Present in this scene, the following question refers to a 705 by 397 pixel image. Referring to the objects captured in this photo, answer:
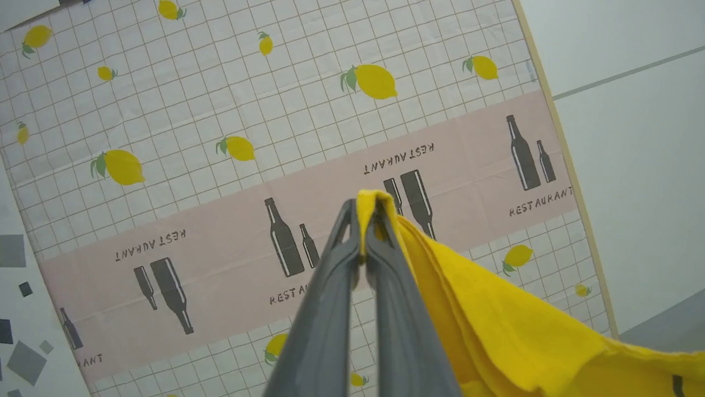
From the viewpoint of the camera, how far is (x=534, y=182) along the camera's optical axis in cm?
60.9

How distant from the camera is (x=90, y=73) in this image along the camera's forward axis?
0.59 metres

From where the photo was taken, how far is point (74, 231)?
62.4cm

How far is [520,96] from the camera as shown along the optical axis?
599 mm

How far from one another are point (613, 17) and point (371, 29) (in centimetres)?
63.8

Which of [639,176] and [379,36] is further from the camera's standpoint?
[639,176]

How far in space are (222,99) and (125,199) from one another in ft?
1.07

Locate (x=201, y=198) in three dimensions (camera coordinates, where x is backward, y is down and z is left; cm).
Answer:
(-62.1, -0.1, 34.7)

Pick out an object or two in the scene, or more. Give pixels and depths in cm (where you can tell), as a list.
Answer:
- lemon-and-bottle printed cloth [218,108]: 60.5 cm
- garment [499,327]

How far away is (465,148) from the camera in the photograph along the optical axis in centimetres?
60.6

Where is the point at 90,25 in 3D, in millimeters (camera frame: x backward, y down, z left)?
(-586, -405, 615)

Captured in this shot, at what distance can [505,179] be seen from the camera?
0.61m

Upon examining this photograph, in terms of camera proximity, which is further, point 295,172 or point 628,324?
point 628,324

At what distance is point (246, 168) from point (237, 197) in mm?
71

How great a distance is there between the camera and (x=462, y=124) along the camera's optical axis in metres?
0.60

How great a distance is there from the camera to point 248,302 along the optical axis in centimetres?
64.2

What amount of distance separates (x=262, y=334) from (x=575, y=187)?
0.80m
